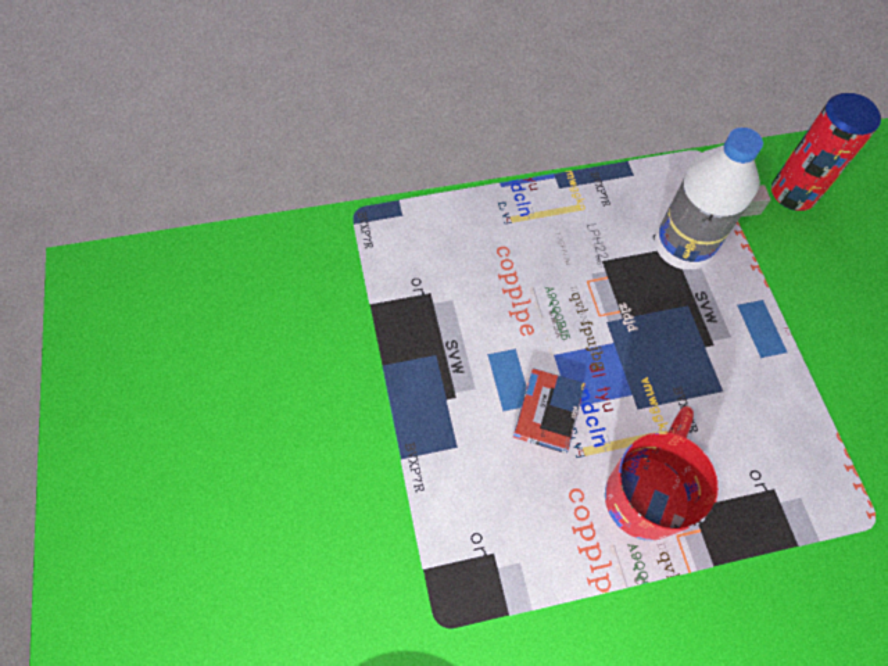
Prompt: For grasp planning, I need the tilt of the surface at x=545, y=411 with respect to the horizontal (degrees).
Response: 0 deg

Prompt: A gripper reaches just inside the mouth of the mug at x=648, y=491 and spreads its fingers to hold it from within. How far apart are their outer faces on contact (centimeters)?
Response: 8.0 centimeters

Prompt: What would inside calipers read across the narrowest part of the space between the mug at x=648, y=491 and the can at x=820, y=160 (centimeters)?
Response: 29.9 centimeters

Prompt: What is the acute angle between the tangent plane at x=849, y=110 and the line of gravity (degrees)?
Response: 90 deg

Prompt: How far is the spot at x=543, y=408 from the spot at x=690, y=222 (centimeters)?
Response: 23.4 centimeters

